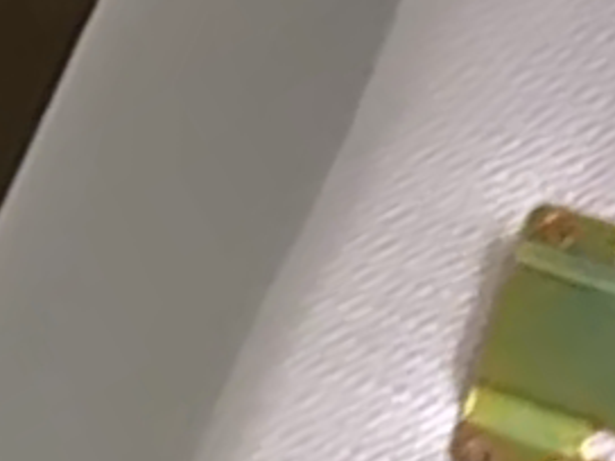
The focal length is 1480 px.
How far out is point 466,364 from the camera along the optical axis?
383mm

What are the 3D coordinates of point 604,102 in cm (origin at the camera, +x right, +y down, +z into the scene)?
(8.1, -3.5, 40.2)

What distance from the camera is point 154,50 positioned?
1.355m

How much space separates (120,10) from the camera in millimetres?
1354

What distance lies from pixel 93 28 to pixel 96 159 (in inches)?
4.79

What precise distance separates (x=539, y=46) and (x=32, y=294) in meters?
0.962

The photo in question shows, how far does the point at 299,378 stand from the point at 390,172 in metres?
0.061

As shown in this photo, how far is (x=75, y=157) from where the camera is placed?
133.7cm

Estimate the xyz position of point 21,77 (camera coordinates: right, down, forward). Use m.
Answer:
(-0.301, -0.161, 1.548)

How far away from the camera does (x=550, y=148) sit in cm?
40.1

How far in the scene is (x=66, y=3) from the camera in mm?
1571

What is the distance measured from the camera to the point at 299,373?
15.17 inches

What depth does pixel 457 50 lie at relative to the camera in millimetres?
412

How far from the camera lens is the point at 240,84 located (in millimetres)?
1370

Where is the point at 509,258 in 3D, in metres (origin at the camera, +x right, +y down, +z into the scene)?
(0.053, 0.007, 0.391)
